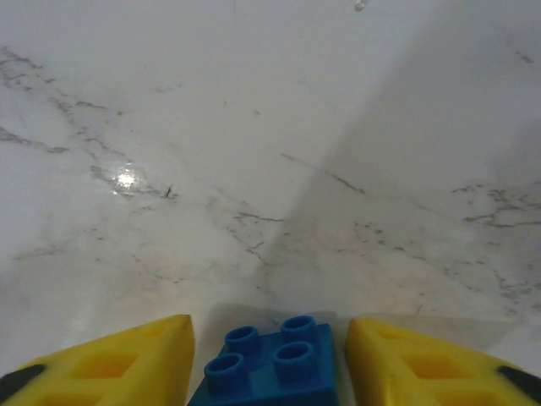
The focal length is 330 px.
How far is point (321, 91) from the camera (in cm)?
9.2
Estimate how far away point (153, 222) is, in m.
0.101
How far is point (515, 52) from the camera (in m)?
0.084
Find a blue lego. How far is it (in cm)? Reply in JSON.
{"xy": [284, 368], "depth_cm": 6.9}
